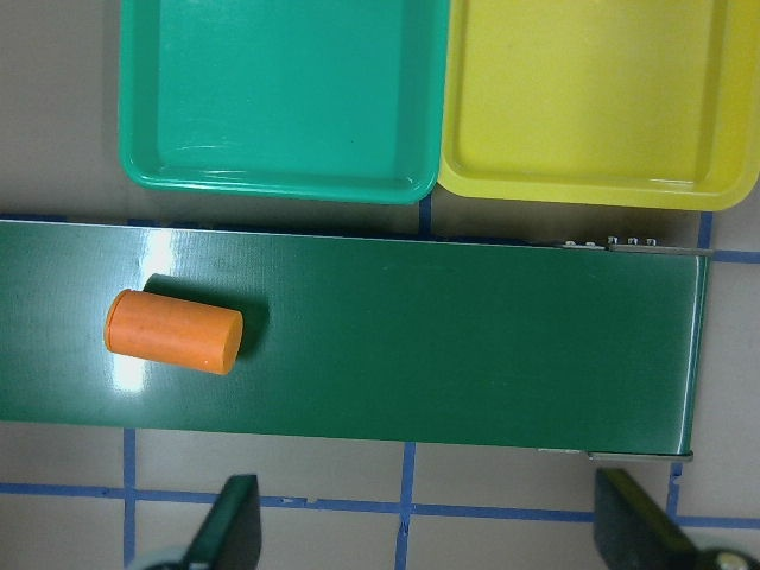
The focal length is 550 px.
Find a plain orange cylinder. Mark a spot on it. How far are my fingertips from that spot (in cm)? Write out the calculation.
Where the fingertips would meet: pixel (423, 484), depth ≈ 16.0 cm
Plain orange cylinder: pixel (149, 325), depth ≈ 37.7 cm
Ahead = object depth − fingertip depth = 37.7 − 16.0 = 21.7 cm
Right of the fingertips ≈ -17.1 cm
Down from the fingertips ≈ -3.0 cm
Straight-line distance = √(ahead² + right² + down²) = √(21.7² + (-17.1)² + (-3.0)²) = 27.8 cm
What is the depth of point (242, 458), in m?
0.49
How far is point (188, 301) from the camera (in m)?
0.41
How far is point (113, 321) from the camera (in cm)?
37.7
